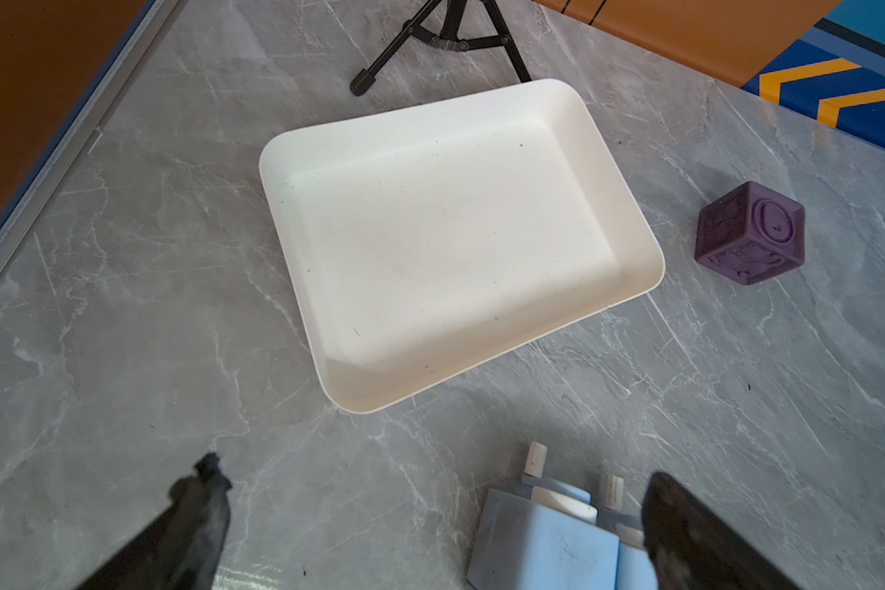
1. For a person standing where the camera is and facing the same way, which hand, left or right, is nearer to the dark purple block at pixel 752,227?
right
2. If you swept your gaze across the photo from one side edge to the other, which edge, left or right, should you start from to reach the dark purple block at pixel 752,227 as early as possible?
right
